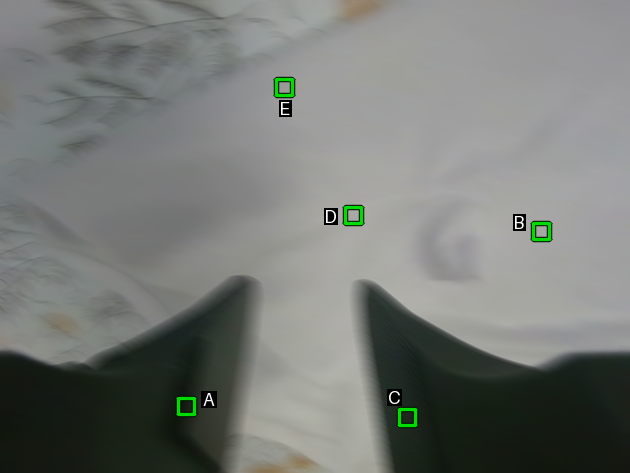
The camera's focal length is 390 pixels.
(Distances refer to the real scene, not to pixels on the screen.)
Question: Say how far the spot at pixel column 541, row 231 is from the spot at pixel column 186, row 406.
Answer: 0.269 metres

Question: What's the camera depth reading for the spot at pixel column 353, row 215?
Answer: 0.228 metres

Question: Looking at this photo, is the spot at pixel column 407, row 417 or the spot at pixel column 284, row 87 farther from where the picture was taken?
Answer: the spot at pixel column 284, row 87

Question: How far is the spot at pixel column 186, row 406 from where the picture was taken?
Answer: 0.071 metres

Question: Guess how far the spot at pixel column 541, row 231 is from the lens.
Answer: 0.263 metres

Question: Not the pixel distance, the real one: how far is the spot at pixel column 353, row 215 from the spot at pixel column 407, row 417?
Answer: 0.161 metres

